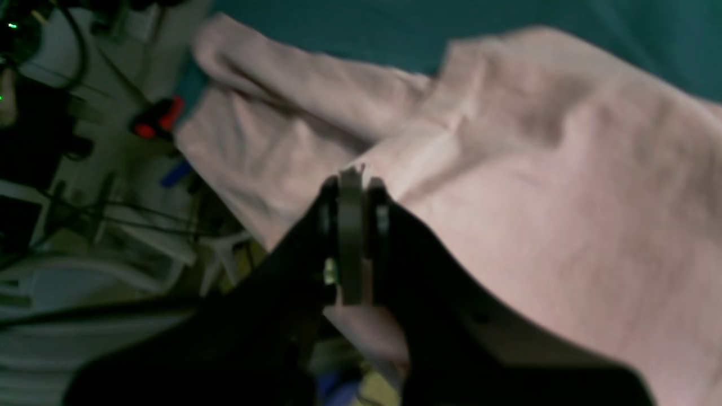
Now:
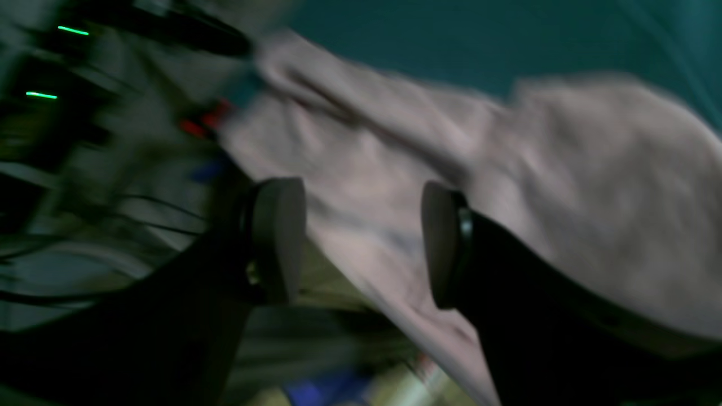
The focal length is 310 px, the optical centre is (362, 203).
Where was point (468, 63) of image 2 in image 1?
[393, 36]
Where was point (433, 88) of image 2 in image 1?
[361, 66]
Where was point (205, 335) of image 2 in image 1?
on the gripper
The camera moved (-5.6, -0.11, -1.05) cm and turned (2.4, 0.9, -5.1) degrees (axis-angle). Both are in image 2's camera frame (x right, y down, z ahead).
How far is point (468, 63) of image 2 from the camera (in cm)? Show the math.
In image 1: (393, 36)
Lens distortion: small
Corrected for the turn = (393, 36) rotated by (-2.4, -0.9, 5.1) degrees = (401, 56)
Parallax in x = 401 − 468 = -67 px
Pixels from centre = 401 − 362 = 39 px
Depth = (focal length × move right − pixels from centre × move ahead) / parallax = (310 × (-5.6) − 39 × (-1.05)) / (-67) = (-1736 − (-40.95)) / (-67) = -1695.05 / (-67) = 25.3 cm
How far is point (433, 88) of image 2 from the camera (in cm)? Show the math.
In image 1: (361, 66)
Lens distortion: small
Corrected for the turn = (361, 66) rotated by (-2.4, -0.9, 5.1) degrees = (368, 81)
Parallax in x = 368 − 433 = -65 px
Pixels from centre = 368 − 362 = 6 px
Depth = (focal length × move right − pixels from centre × move ahead) / parallax = (310 × (-5.6) − 6 × (-1.05)) / (-65) = (-1736 − (-6.3)) / (-65) = -1729.7 / (-65) = 26.6 cm
